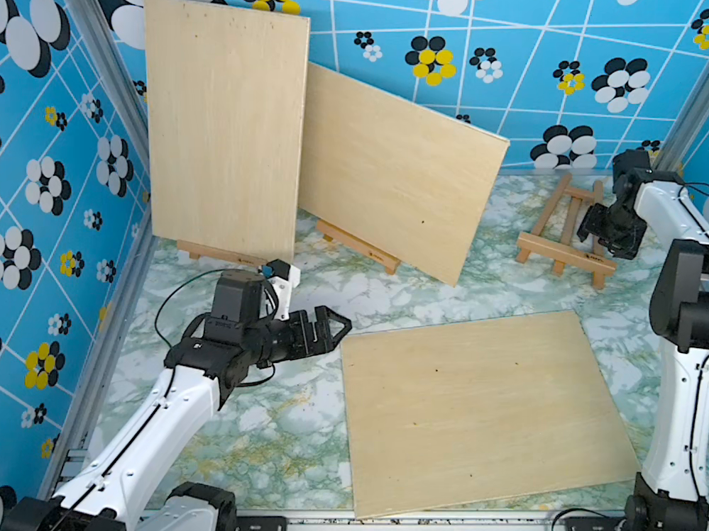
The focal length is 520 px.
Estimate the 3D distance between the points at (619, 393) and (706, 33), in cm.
69.4
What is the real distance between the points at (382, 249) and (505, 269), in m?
0.259
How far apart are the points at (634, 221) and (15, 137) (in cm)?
99.8
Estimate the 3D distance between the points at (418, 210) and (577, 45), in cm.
46.2
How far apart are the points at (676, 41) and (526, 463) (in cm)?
82.9
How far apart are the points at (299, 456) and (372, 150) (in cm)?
53.1
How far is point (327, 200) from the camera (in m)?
1.039
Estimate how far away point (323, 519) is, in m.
0.789
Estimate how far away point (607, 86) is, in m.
1.095
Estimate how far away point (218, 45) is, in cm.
87.1
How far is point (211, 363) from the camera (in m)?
0.591
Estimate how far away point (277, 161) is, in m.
0.926
